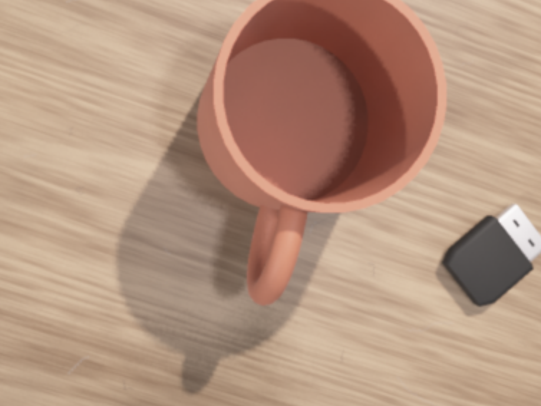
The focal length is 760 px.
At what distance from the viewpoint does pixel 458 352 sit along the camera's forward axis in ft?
1.125

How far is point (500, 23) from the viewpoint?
347 mm

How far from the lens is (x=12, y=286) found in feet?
1.025

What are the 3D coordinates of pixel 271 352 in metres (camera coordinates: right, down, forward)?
(0.001, 0.065, 0.329)

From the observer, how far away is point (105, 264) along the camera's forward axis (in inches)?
12.54

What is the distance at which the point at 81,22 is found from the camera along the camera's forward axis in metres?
0.318

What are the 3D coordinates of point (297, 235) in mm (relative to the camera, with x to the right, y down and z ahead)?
(9, 11, 256)

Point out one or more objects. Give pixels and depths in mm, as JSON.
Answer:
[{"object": "plug", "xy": [494, 256], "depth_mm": 336}, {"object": "mug", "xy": [319, 111], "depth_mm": 329}]

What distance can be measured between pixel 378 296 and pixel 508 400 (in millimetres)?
78

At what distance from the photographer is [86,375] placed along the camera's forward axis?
1.040 feet

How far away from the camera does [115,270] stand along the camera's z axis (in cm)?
31.9

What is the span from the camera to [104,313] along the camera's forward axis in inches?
12.53
